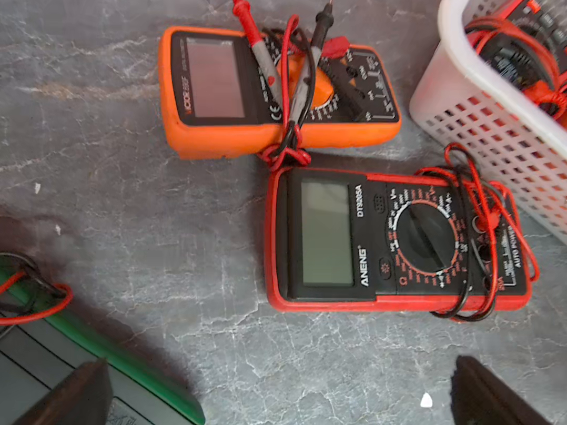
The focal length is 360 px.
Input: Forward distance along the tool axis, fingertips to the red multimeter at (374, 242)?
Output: Approximately 12.7cm.
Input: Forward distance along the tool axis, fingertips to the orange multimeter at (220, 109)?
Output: Approximately 14.9cm.
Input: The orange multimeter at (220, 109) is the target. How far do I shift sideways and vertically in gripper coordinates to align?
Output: You'd move 3.5cm left and 2.4cm up.
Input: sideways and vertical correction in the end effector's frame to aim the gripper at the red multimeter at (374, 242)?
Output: You'd move 6.4cm right and 5.4cm down.
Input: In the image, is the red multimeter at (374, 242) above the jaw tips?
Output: Yes.
